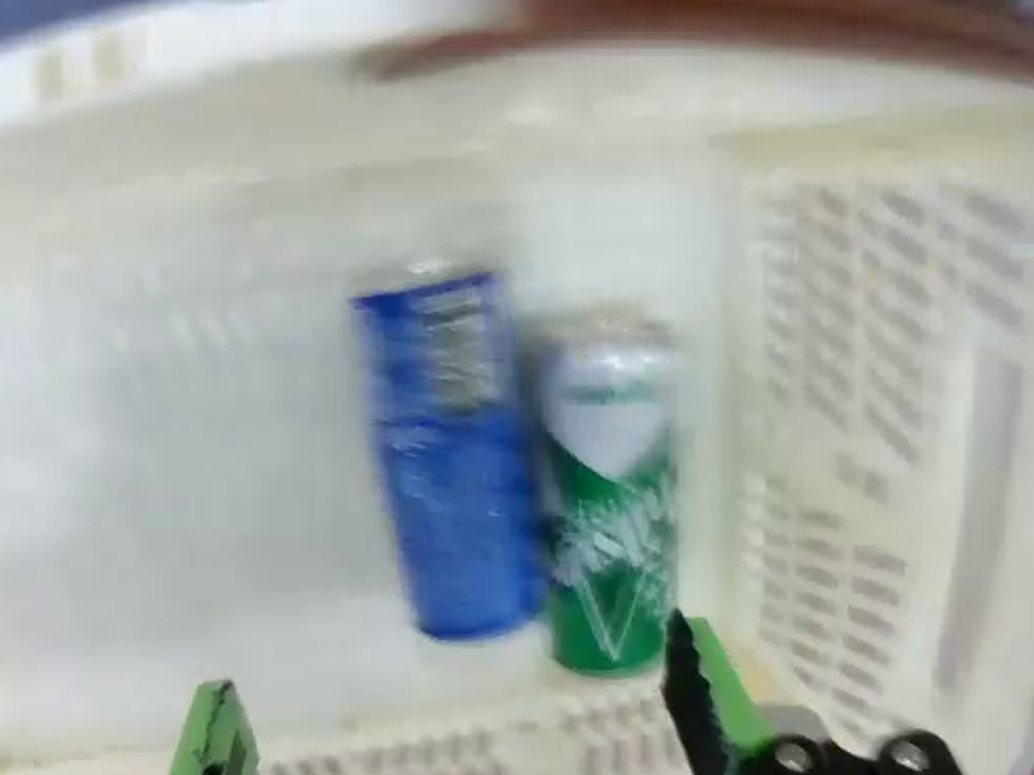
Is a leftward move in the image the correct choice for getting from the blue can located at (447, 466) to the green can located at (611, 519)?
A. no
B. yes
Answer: A
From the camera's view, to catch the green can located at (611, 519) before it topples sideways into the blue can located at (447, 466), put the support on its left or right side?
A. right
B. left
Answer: B
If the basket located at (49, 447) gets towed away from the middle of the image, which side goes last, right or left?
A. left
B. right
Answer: B
